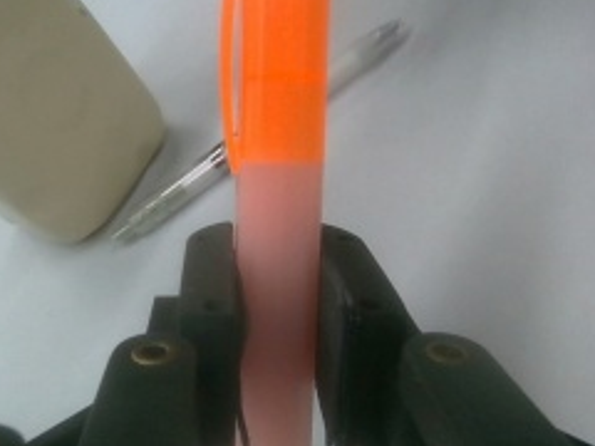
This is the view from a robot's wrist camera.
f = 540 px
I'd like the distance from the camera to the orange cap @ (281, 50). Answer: Approximately 8.1 cm.
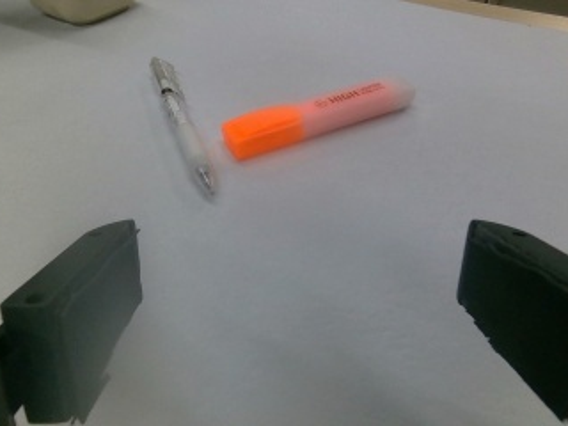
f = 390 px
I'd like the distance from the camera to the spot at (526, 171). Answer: Approximately 20.4 cm.
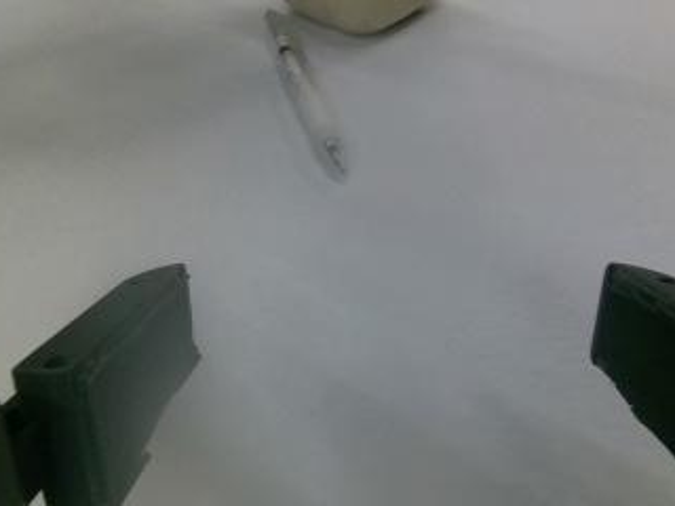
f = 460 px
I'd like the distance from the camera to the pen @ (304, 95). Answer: Approximately 20.8 cm.
